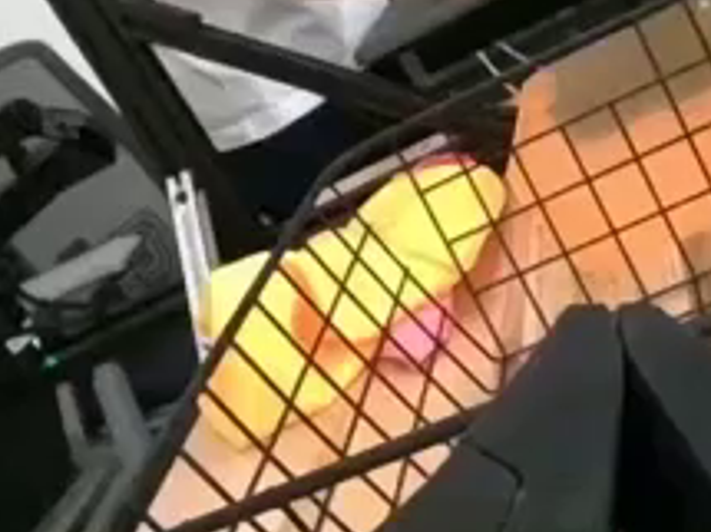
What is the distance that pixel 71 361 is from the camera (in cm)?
94.6

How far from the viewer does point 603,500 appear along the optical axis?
0.222 feet

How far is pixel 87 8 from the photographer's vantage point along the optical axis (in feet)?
2.59

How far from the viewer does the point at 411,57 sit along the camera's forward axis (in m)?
1.22

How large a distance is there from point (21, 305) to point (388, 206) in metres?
0.41

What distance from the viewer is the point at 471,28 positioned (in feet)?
3.87

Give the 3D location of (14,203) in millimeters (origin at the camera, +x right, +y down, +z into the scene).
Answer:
(-283, -56, 962)

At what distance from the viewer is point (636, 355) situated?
0.297 feet

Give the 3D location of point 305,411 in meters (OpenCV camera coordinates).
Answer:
(-0.024, 0.077, 0.600)

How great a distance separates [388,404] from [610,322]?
1.523ft

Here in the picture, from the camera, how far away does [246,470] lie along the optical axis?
22.92 inches

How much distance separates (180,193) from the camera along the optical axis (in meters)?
0.83

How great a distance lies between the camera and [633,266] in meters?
0.53

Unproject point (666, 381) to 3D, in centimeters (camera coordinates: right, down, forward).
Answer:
(2.5, 0.9, 8.5)
